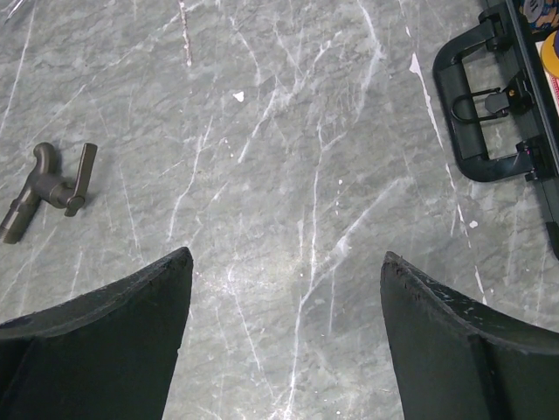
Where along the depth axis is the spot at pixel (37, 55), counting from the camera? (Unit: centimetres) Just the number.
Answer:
43.7
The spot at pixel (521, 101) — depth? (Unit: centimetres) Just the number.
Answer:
30.2
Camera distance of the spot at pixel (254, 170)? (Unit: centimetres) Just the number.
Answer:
37.6
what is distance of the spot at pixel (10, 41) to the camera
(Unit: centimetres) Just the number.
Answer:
44.6
